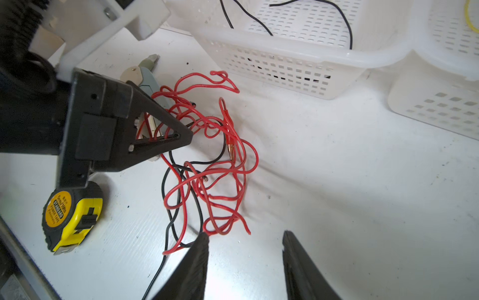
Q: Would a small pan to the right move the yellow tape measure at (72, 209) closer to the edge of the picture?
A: yes
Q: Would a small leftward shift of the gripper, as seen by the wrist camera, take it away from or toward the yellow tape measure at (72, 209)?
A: toward
